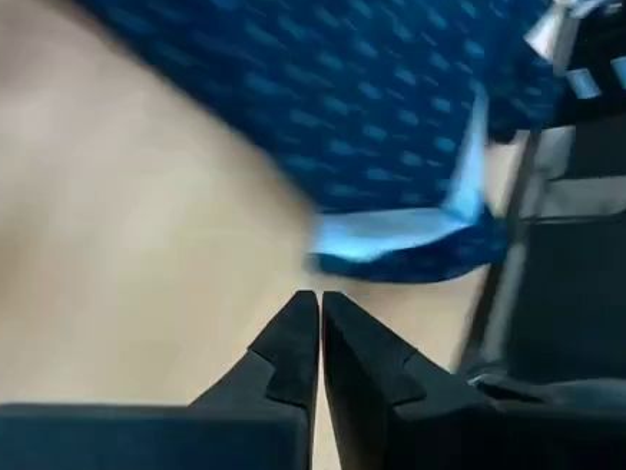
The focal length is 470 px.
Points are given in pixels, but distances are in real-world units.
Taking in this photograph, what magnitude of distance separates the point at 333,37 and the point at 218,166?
0.253 feet

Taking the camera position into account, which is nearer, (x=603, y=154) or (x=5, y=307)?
(x=5, y=307)

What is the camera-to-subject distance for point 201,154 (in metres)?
0.17

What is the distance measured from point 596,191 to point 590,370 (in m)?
0.75

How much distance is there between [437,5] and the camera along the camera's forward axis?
232mm

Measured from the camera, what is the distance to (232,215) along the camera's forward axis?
173mm

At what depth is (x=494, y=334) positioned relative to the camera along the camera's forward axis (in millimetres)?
282

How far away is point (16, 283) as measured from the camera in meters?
0.13

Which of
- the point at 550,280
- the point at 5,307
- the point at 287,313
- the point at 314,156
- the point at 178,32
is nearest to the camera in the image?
the point at 287,313

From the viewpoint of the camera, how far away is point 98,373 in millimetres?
141

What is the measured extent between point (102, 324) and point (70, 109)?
0.221 ft

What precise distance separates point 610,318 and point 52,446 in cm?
181.3

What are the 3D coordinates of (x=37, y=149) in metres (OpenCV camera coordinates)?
(-0.081, -0.025, 0.131)

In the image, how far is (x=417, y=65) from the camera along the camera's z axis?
0.23 meters

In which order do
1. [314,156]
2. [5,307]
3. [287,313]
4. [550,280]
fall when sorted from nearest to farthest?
1. [287,313]
2. [5,307]
3. [314,156]
4. [550,280]

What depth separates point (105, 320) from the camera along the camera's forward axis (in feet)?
0.47

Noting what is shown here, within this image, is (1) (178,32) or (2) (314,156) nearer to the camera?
(1) (178,32)

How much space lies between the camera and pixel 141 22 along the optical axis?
0.15 metres

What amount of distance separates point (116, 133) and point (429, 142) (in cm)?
14.8

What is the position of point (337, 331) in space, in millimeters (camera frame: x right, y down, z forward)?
(4, 17, 84)

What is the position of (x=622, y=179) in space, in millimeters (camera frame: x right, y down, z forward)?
(1182, -212, 1847)

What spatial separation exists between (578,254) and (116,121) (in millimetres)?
1836

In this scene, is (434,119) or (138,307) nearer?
(138,307)
